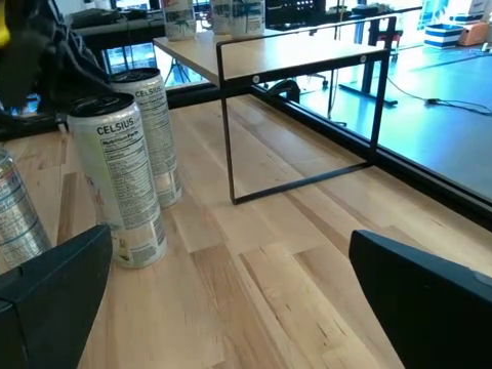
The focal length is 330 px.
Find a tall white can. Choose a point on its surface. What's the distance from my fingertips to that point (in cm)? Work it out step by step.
Where the fingertips would meet: at (239, 242), depth ≈ 10.9 cm
Tall white can: at (186, 30), depth ≈ 58.6 cm
Ahead = object depth − fingertip depth = 58.6 − 10.9 = 47.7 cm
Right of the fingertips ≈ -4.7 cm
Down from the fingertips ≈ -29.4 cm
Total distance = √(ahead² + right² + down²) = √(47.7² + (-4.7)² + (-29.4)²) = 56.2 cm
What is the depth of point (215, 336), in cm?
25.1
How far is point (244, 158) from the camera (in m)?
0.50
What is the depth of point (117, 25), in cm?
101.5
